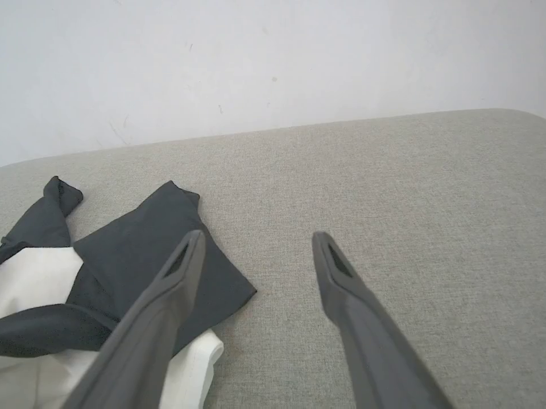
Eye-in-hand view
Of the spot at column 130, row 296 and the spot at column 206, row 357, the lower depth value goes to the spot at column 206, row 357.
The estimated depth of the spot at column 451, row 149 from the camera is 37.2 cm.
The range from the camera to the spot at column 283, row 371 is 19.4 cm.
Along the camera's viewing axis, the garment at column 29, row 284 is 21.2 cm out.
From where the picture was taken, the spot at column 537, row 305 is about 20.8 cm away.
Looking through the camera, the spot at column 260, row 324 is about 21.7 cm away.
